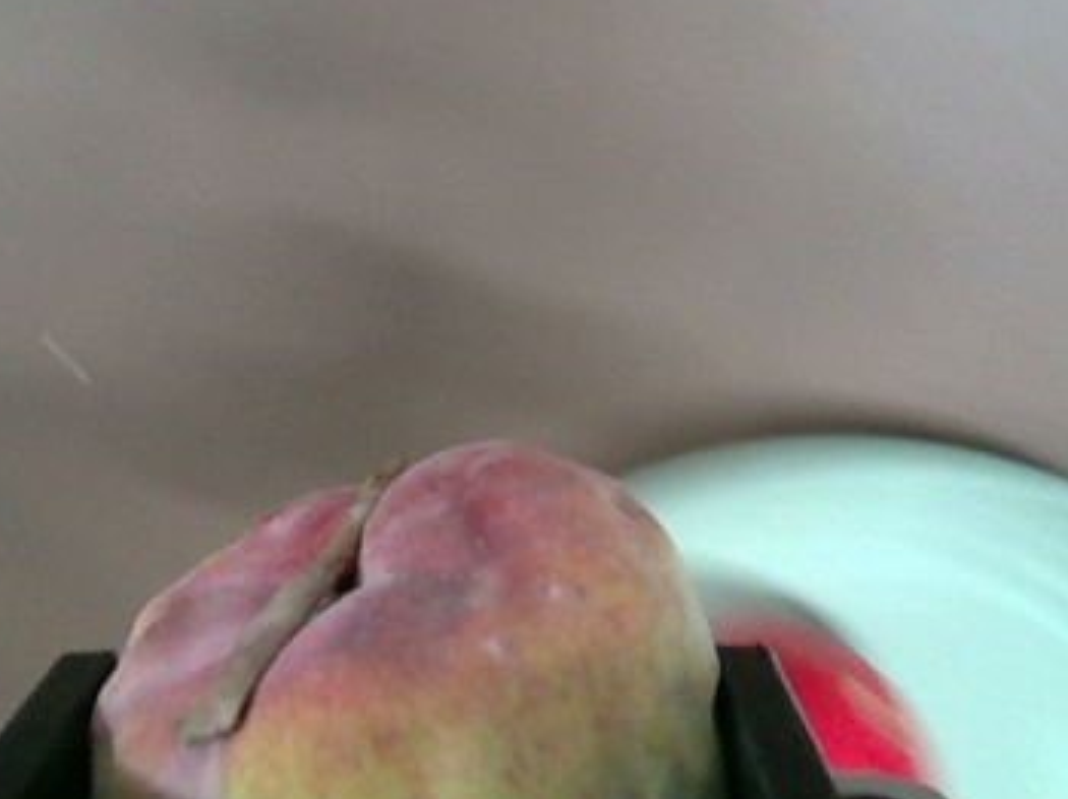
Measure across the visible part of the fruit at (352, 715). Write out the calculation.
True span: about 7.2 cm
Edges: (96, 715), (709, 715)
Span in the image = 709 - 96 = 613 px
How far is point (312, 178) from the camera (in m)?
0.288
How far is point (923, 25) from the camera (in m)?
0.254
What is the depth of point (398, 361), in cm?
29.4
